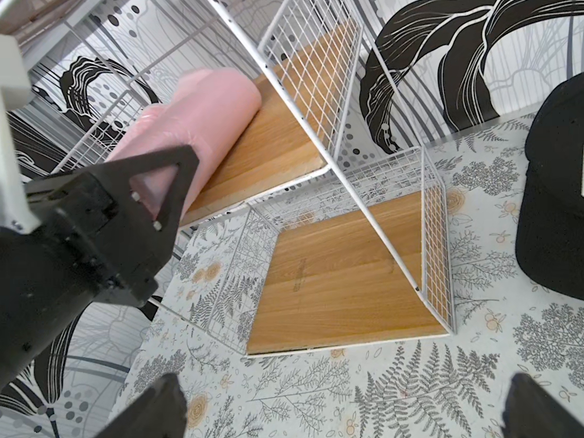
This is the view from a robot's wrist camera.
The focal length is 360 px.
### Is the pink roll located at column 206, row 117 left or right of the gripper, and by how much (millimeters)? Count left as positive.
+118

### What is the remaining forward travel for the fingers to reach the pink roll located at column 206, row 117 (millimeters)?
228

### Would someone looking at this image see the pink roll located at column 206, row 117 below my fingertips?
no

